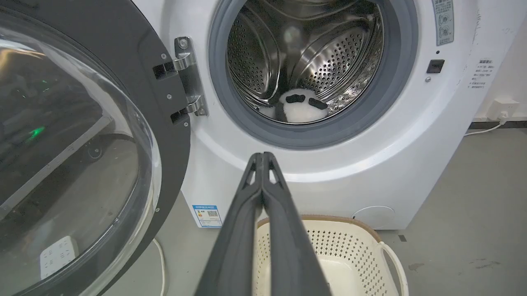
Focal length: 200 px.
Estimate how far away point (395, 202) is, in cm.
48.9
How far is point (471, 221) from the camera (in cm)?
58.6
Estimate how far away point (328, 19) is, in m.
0.57
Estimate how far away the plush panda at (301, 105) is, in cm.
54.4
